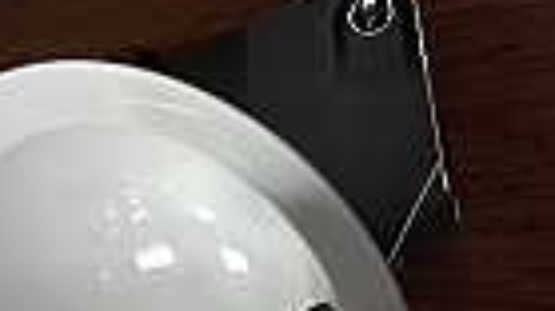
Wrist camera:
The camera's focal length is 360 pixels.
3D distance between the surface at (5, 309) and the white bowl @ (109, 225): 51mm.
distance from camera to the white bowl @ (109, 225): 149mm.
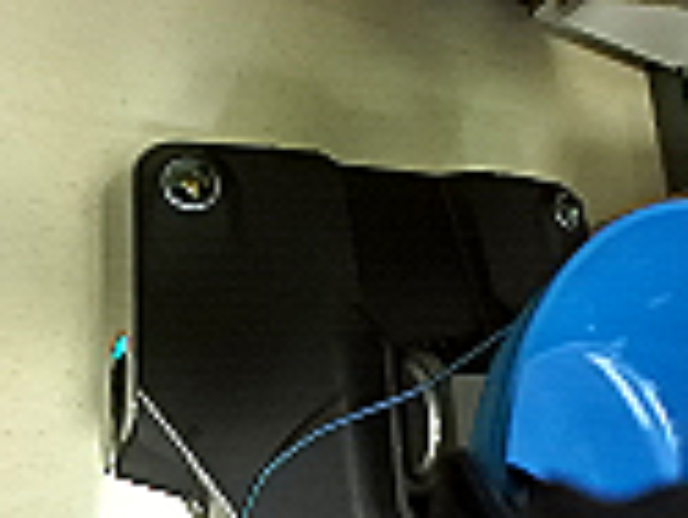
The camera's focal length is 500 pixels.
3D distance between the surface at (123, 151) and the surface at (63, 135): 79mm.
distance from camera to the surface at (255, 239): 528mm.
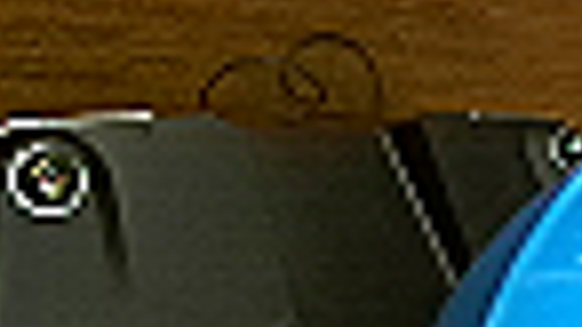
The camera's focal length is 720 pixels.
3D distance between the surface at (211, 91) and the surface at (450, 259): 379mm.
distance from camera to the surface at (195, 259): 542mm.
